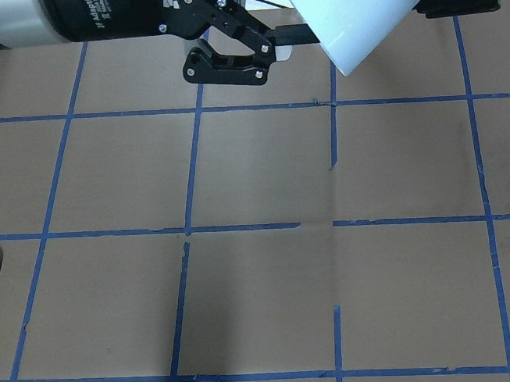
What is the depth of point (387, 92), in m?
0.99
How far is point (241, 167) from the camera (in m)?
0.94
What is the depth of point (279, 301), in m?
0.83
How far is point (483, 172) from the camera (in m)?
0.91
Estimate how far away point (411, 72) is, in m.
1.00
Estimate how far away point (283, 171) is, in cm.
93.0
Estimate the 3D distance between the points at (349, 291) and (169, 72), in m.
0.55
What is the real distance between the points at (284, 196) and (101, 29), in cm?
57.0
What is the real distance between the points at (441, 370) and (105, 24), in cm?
62.4
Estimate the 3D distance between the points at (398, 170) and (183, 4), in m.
0.61
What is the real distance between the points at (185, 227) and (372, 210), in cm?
30.9
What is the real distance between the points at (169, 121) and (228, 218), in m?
0.23
